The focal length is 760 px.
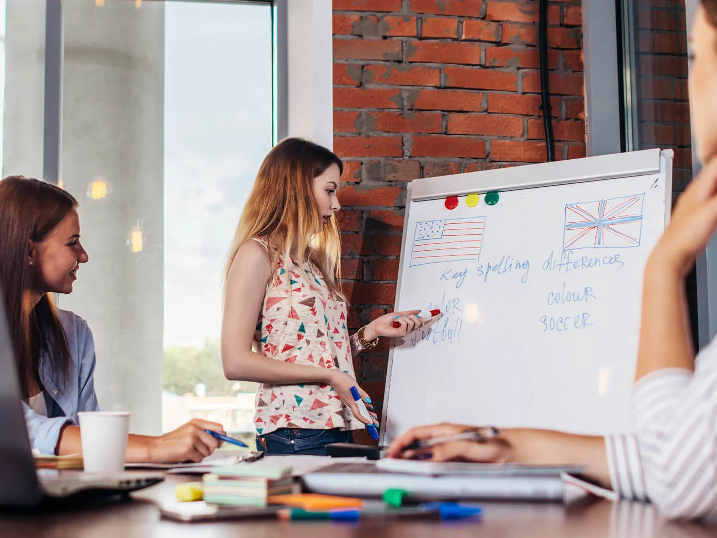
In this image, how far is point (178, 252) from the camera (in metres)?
2.92

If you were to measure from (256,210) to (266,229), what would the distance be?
9 cm

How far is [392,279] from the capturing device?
272 centimetres

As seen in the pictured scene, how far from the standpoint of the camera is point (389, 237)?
2.73 m

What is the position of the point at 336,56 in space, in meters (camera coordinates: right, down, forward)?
(-0.08, -0.76, 2.74)

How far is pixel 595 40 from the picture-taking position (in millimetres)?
2811

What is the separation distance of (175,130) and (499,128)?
1248mm

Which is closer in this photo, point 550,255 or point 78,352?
point 78,352

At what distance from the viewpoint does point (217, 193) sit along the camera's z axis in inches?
117

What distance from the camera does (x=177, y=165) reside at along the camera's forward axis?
2.96m

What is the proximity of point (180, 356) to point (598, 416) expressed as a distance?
5.19 feet

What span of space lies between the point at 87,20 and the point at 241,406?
1607 mm

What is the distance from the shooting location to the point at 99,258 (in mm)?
2870

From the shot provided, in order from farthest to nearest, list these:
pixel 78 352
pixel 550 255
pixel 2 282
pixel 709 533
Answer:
pixel 550 255 → pixel 78 352 → pixel 2 282 → pixel 709 533

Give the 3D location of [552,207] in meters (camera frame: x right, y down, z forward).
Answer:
(0.57, -0.18, 2.22)

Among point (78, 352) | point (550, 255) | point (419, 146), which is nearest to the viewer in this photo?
point (78, 352)

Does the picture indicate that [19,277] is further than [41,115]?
No

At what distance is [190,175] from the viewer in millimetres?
2958

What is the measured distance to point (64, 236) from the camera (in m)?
1.77

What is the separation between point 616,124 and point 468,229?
858 millimetres

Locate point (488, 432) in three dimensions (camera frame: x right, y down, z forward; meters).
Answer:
(0.16, 0.20, 0.94)

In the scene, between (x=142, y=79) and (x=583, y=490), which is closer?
(x=583, y=490)

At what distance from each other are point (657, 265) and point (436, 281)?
1490 millimetres
